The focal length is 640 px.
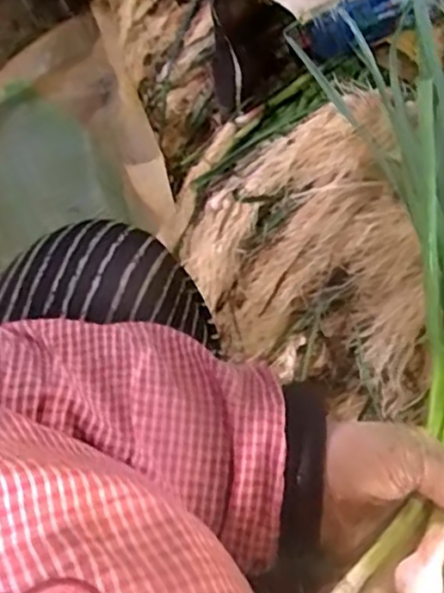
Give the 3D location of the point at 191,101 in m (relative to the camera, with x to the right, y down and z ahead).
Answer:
(-0.040, -0.250, 0.786)

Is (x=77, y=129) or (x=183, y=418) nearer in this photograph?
(x=183, y=418)

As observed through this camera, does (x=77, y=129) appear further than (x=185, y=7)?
Yes

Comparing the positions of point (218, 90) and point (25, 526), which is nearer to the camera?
point (25, 526)

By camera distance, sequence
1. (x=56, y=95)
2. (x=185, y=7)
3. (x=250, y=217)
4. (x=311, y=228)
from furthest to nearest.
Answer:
(x=56, y=95), (x=185, y=7), (x=250, y=217), (x=311, y=228)

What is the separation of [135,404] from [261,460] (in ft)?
0.239

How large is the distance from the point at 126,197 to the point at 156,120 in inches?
6.71

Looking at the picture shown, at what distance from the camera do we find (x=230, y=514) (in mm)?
354

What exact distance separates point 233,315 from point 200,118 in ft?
0.864

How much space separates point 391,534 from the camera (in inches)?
13.32

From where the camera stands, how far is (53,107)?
110.3cm

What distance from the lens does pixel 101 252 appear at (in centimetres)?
43.4

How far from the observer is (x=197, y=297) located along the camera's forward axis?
496 millimetres

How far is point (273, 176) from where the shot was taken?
0.632 metres

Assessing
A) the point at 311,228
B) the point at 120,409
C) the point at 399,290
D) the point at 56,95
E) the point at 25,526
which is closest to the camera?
the point at 25,526

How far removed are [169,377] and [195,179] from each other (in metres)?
0.396

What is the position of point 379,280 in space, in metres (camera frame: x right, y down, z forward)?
(0.134, -0.015, 0.543)

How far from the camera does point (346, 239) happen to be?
564 mm

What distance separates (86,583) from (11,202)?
0.886 metres

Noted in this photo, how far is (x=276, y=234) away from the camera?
2.112ft

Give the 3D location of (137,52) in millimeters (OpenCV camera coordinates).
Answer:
(-115, -328, 817)

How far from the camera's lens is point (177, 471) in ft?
1.170

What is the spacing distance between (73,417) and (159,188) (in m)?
0.459
